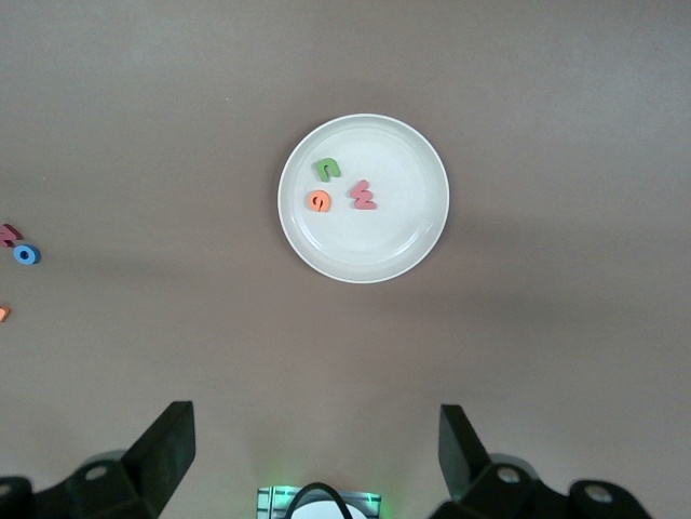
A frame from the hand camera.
The z-distance from the camera to pixel [364, 137] is 47.3 cm.
The distance from the camera to pixel [295, 212] is 49.8 cm.
The range from the camera to pixel [443, 102] is 46.9 cm.
A straight line from pixel [257, 50] to pixel [447, 171] would be 25.1 cm long.
Measured from the camera, pixel [522, 102] is 47.1 cm away.
The depth at pixel [447, 171] is 49.4 cm.
From the viewpoint of this photo, pixel [466, 260] is 53.1 cm away.
From where the picture was taken, pixel [257, 50] is about 44.8 cm away.
